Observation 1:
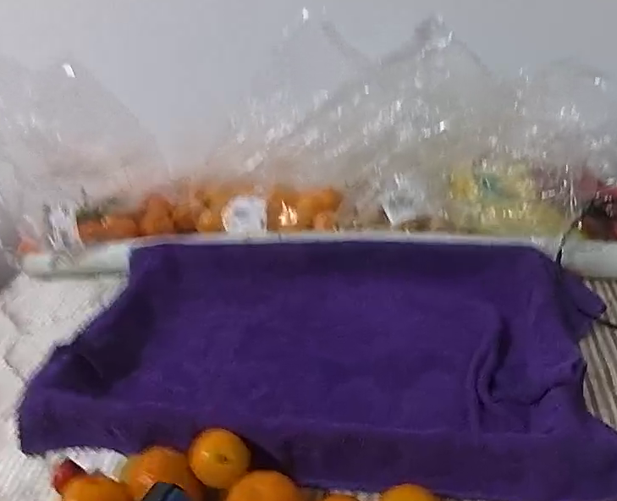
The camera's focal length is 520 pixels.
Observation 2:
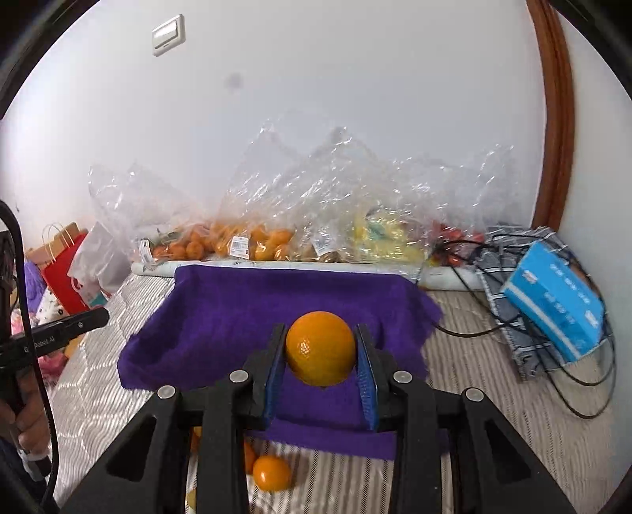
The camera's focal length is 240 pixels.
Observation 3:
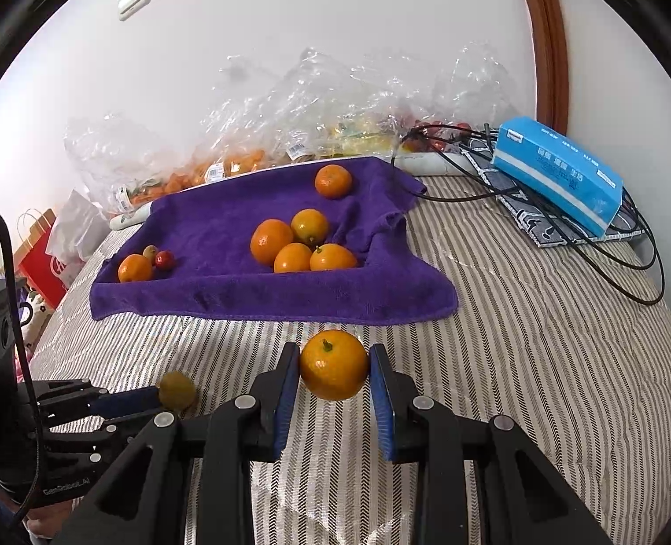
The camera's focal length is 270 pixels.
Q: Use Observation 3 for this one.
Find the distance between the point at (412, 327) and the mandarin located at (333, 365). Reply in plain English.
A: The 3D distance between the point at (412, 327) and the mandarin located at (333, 365) comes to 9.0 centimetres.
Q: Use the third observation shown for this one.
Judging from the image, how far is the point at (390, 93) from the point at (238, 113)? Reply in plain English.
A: The estimated distance from the point at (238, 113) to the point at (390, 93) is 25.6 centimetres.
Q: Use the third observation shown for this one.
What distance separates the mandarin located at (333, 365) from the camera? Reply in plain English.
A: The mandarin located at (333, 365) is at a depth of 10.3 centimetres.
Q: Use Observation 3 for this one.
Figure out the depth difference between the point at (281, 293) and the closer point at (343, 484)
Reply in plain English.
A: Taking the point at (343, 484) as the reference, the point at (281, 293) is farther away by 7.4 centimetres.
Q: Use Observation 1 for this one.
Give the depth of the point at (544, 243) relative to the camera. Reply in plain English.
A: The point at (544, 243) appears at a camera distance of 38.1 centimetres.
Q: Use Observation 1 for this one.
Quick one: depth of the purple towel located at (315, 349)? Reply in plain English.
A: The purple towel located at (315, 349) has a depth from the camera of 36.4 centimetres.
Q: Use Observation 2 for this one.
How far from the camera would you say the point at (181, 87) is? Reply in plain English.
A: Along the camera's viewing axis, the point at (181, 87) is 32.9 centimetres out.
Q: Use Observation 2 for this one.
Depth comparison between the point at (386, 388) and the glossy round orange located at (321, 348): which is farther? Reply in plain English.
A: Between the point at (386, 388) and the glossy round orange located at (321, 348), the more distant from the lens is the glossy round orange located at (321, 348).
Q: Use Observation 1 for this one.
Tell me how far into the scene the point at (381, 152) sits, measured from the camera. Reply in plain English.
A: Looking through the camera, the point at (381, 152) is about 50.2 centimetres away.
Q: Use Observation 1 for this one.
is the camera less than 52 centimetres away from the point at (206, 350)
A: yes
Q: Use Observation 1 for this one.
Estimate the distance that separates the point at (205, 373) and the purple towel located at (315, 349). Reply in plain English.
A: The point at (205, 373) and the purple towel located at (315, 349) sit about 8.1 centimetres from each other.
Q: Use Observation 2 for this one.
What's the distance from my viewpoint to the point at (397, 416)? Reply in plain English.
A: Looking through the camera, the point at (397, 416) is about 6.4 centimetres away.
